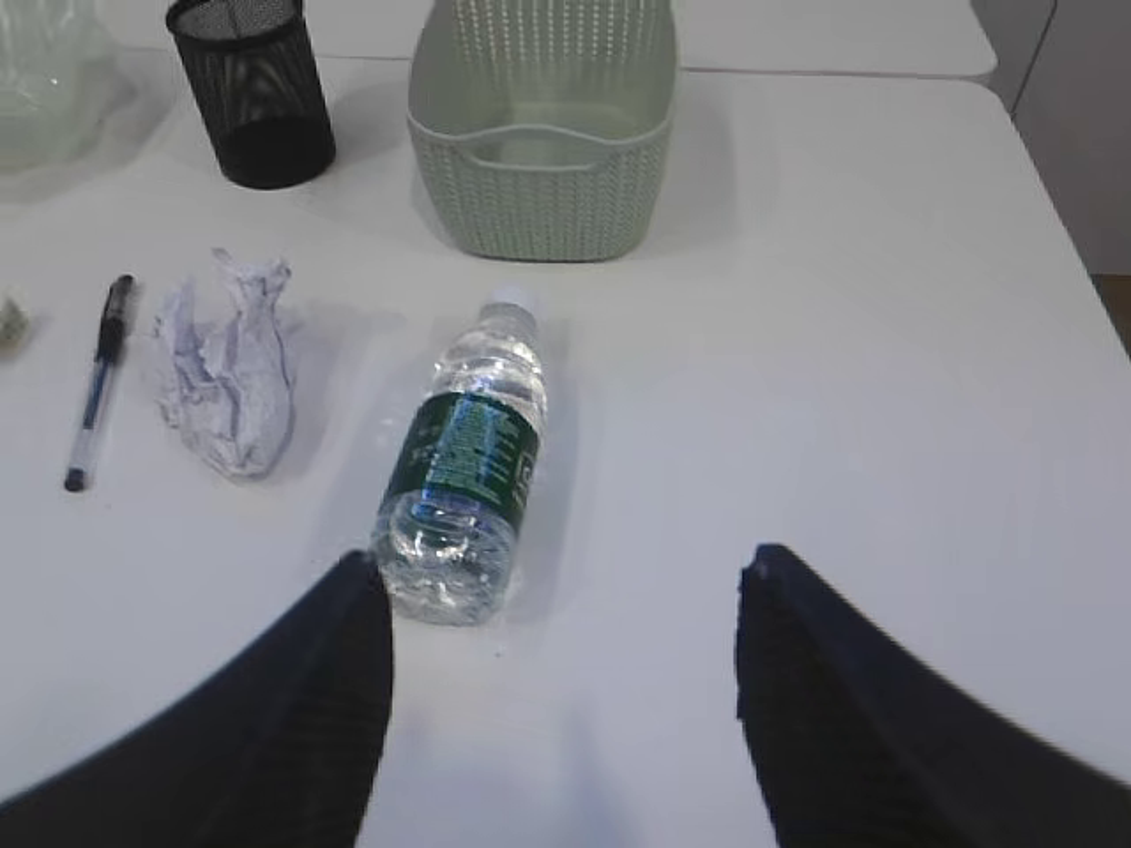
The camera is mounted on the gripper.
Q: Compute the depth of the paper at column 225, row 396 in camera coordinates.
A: 41.8 centimetres
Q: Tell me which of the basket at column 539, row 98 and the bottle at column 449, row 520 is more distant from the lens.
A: the basket
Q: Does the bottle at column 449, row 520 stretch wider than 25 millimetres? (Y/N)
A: Y
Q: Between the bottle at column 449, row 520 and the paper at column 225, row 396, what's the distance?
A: 14.6 centimetres
